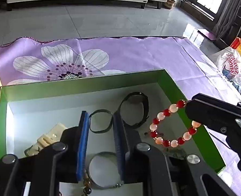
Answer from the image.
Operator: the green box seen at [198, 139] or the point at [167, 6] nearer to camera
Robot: the green box seen at [198, 139]
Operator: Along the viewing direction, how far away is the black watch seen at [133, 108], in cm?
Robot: ~31.4 cm
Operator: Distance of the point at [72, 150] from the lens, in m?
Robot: ~0.081 m
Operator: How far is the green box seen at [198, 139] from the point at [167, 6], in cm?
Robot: ~251.4 cm
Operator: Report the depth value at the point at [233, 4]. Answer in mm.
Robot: ~1571 mm
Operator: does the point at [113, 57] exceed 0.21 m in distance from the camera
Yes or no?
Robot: yes
